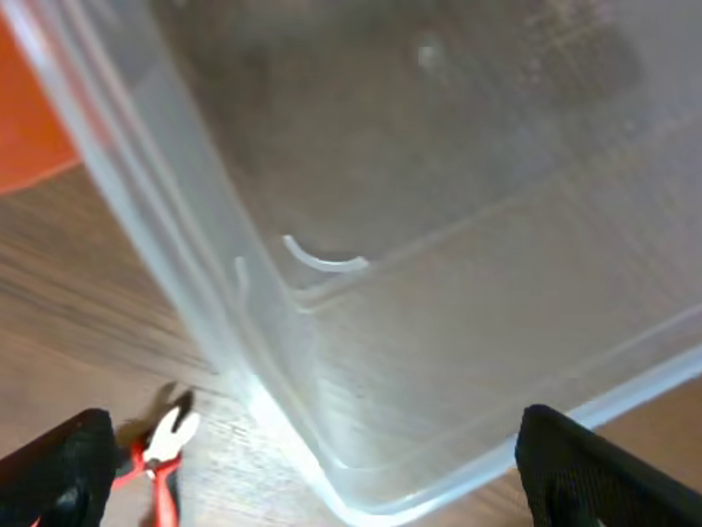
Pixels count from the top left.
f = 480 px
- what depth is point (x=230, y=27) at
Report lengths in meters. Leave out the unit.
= 0.15
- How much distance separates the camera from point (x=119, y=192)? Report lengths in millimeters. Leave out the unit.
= 165
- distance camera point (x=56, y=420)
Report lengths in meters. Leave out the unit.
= 0.20
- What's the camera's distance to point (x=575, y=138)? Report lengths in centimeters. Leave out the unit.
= 22
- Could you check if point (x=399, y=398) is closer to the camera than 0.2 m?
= nope
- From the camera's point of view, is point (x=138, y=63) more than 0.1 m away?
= yep
